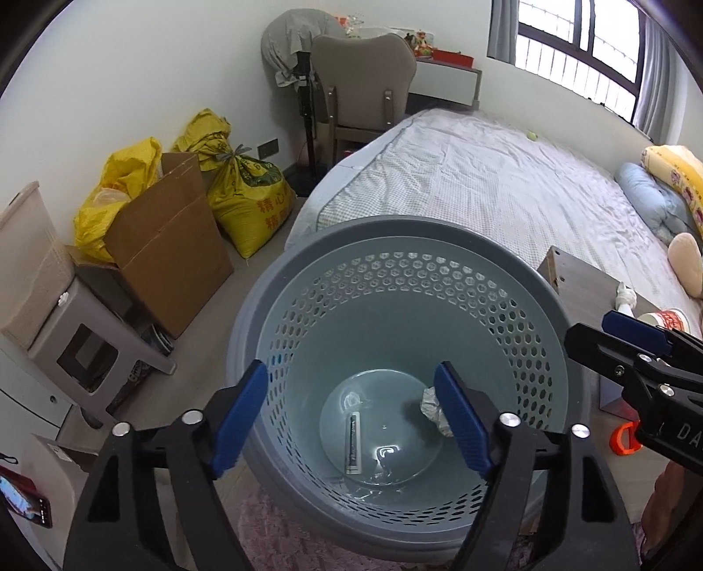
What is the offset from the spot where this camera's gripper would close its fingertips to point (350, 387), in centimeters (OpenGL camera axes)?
(-0.1, -10.7, -26.2)

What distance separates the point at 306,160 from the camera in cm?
149.2

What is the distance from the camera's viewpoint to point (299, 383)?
25.7 centimetres

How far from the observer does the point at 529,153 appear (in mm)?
791

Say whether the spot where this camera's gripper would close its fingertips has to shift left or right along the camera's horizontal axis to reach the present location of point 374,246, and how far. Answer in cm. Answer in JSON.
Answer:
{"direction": "right", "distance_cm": 2.1}

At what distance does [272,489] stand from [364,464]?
254 mm

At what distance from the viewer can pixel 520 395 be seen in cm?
21.2

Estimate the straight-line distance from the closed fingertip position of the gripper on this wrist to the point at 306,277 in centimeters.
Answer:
10.9

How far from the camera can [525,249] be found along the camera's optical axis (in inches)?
15.85

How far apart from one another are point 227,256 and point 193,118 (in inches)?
24.94

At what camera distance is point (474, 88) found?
880 mm

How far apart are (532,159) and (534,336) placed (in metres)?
0.907

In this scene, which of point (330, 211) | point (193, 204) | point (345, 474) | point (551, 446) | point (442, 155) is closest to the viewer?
point (551, 446)

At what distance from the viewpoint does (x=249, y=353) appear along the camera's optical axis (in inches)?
6.12

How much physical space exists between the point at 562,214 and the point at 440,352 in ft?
1.724

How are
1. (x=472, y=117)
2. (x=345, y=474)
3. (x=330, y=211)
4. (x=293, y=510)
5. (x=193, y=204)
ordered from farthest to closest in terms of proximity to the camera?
(x=472, y=117), (x=193, y=204), (x=330, y=211), (x=345, y=474), (x=293, y=510)

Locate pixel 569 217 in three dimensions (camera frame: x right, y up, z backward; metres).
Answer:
(0.556, 0.196, -0.499)

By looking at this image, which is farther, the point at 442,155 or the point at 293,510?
the point at 442,155

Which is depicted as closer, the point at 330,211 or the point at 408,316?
the point at 408,316

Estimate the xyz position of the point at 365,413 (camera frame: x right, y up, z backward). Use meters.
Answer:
(0.021, -0.174, -0.365)

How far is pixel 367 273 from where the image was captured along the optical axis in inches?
10.67

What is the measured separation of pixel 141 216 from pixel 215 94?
73.1 cm

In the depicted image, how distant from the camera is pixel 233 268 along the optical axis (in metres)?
1.074

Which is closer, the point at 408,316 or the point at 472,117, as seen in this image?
the point at 408,316

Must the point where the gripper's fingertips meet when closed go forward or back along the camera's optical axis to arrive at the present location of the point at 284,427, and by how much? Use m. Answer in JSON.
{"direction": "forward", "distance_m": 0.051}

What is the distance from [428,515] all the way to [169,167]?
1137mm

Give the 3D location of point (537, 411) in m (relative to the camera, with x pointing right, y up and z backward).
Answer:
(0.159, -0.101, -0.174)
